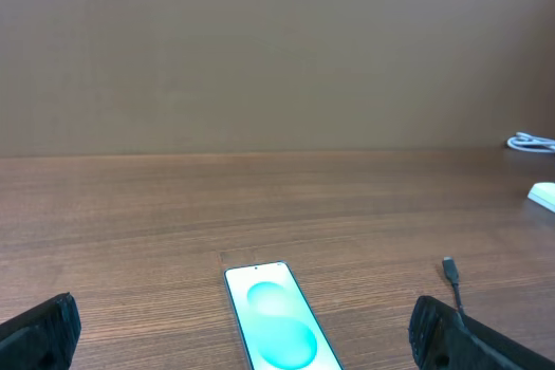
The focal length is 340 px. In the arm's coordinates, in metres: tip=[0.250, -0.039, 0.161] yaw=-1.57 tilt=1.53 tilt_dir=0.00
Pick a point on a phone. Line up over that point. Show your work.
Phone: pixel (290, 353)
Spot straight below the gripper: below the picture
Error right in the picture ≈ 0.045 m
Error up in the picture ≈ 0.112 m
Picture right, in the arm's axes = (cos(yaw), sin(yaw)) = (cos(-1.57), sin(-1.57)) = (0.001, -1.000)
Picture up, in the arm's axes = (-sin(yaw), cos(yaw)) = (1.000, 0.001)
Move = error right × picture right + error up × picture up = 0.045 × (0.001, -1.000) + 0.112 × (1.000, 0.001) = (0.112, -0.045) m
Target = tip + move = (0.250, -0.039) + (0.112, -0.045) = (0.362, -0.084) m
Distance to move = √(0.112² + (-0.045)²) = 0.121 m
Lined up to begin with (within 0.02 m)? 0.121 ≥ 0.02, so no
